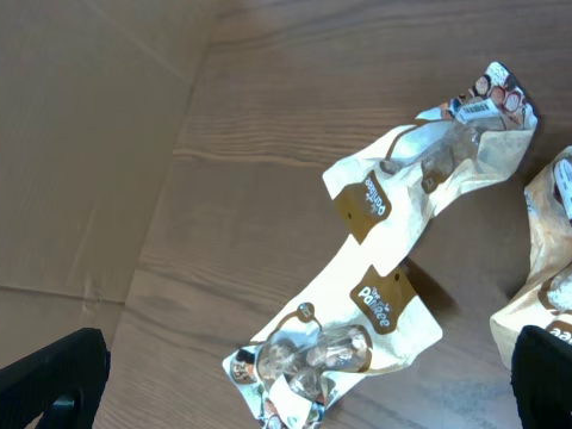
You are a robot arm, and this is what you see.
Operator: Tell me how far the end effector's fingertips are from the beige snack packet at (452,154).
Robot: 34.5 centimetres.
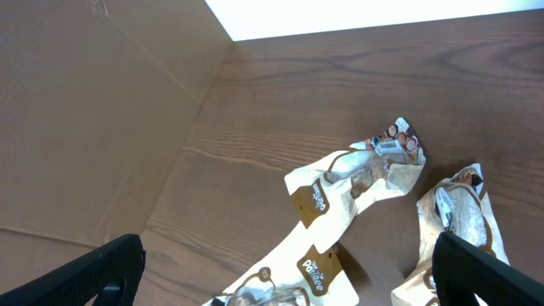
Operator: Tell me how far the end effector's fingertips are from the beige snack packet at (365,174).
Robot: 34.8 centimetres.
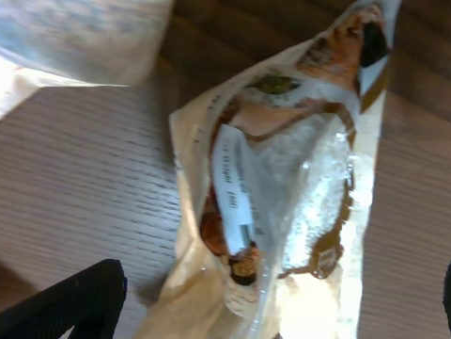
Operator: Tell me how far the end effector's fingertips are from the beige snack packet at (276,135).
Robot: 4.5 centimetres.
